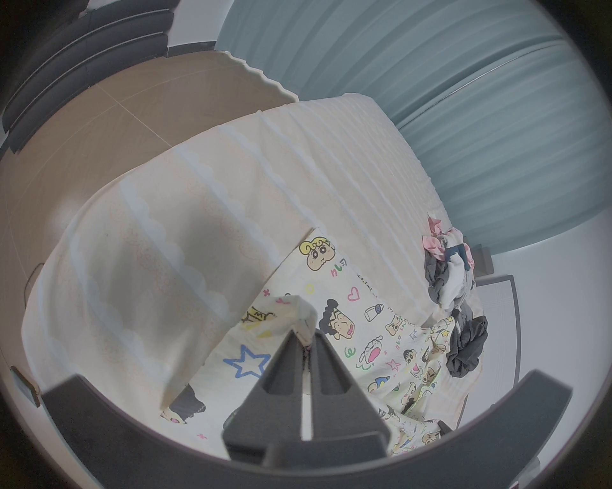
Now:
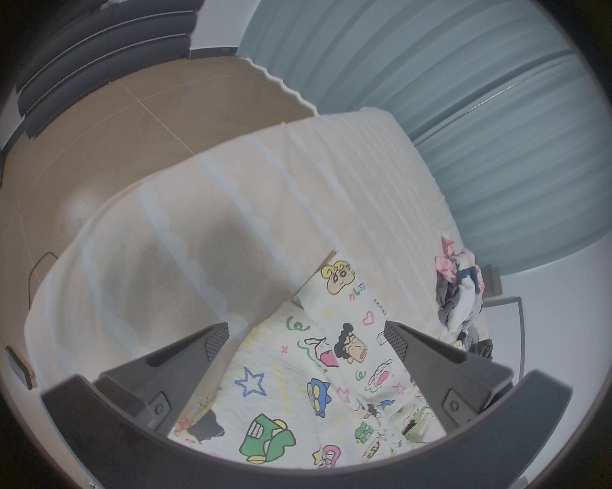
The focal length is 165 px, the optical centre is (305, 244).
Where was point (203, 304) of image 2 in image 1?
[183, 283]
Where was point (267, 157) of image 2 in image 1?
[242, 143]
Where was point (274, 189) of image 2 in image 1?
[249, 172]
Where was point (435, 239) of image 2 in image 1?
[421, 218]
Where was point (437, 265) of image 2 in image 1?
[424, 243]
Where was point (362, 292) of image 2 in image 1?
[344, 267]
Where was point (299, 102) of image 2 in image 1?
[281, 92]
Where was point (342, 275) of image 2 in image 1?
[322, 251]
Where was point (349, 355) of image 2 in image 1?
[336, 331]
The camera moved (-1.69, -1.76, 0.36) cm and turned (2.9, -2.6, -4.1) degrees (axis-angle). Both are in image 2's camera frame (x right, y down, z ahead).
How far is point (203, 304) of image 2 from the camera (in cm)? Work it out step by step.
In image 1: (183, 283)
Lens distortion: too large to triangulate
Estimated depth ≈ 12.1 cm
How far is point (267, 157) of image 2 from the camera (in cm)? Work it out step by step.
In image 1: (242, 143)
Lens distortion: too large to triangulate
Estimated depth ≈ 20.4 cm
